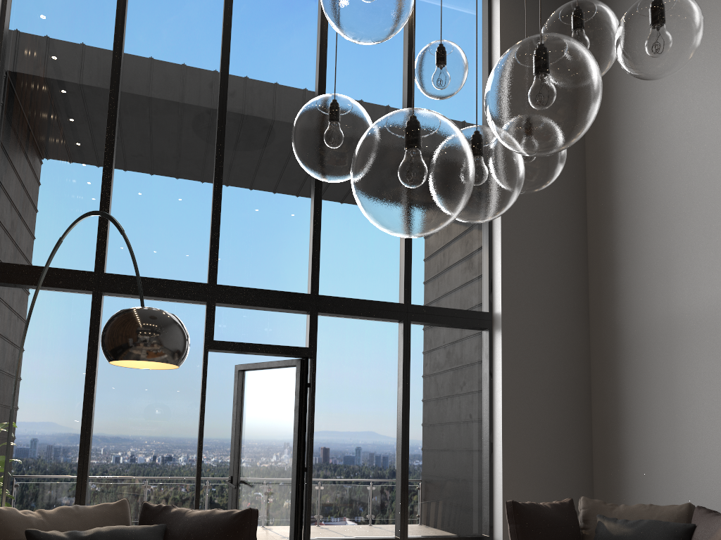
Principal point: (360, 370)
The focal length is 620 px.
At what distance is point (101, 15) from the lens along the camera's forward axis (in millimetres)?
5111

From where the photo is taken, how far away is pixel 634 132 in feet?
18.0

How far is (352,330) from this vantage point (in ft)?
17.9

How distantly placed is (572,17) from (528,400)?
4.27 meters

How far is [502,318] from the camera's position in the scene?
18.5 ft

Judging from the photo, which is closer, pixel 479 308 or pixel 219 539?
pixel 219 539

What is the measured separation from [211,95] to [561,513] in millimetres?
4447

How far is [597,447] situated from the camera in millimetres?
5697

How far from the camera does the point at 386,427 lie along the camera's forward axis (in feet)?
17.9

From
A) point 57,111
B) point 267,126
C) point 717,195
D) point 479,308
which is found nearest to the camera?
point 717,195

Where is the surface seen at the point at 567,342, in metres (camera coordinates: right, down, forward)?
(1.95, -0.27, 5.81)

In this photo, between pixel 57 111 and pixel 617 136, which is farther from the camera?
pixel 617 136

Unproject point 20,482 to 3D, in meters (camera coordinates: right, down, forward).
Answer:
(-2.50, 0.83, 4.53)

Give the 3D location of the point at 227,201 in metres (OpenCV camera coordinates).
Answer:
(-1.13, -1.44, 5.25)

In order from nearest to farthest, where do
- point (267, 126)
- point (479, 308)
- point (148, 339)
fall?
point (148, 339), point (267, 126), point (479, 308)

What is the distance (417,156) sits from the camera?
1.07 meters

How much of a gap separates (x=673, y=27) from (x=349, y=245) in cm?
429

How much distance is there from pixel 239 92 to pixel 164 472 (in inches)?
131

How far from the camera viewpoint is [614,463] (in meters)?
5.47

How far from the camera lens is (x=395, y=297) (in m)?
5.62

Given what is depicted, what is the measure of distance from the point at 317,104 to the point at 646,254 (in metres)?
4.41

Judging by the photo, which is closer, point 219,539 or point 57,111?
point 219,539

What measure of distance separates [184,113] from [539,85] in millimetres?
4725
